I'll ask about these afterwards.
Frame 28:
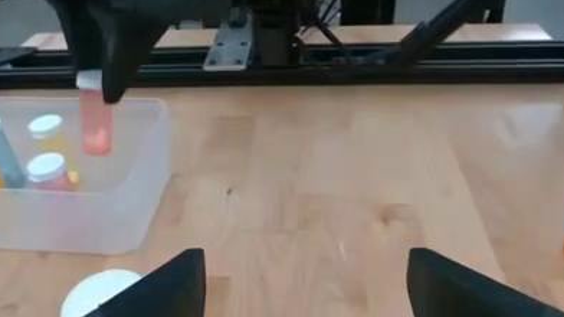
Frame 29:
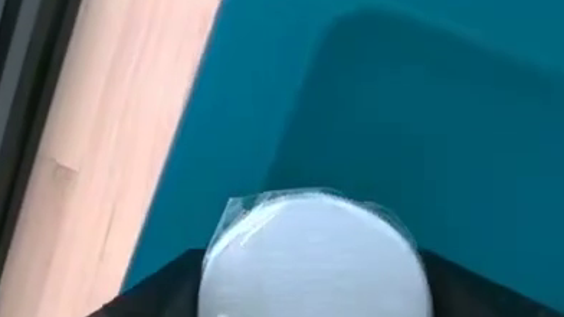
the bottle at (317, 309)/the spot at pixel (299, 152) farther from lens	spot at pixel (299, 152)
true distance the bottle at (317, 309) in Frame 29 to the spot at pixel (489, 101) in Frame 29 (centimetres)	9.2
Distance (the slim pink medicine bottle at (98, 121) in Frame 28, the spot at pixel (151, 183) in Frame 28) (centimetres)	6.0
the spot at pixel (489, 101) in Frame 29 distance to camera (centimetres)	14.3
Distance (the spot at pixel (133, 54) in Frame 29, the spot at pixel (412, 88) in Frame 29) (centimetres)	9.5
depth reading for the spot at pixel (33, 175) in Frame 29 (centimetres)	17.4
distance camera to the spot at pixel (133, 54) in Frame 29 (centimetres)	16.4
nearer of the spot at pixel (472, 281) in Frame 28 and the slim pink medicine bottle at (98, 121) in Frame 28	spot at pixel (472, 281) in Frame 28
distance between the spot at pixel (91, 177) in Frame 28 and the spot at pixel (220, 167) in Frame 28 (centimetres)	11.7
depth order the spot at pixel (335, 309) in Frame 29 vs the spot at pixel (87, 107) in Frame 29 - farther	spot at pixel (87, 107) in Frame 29
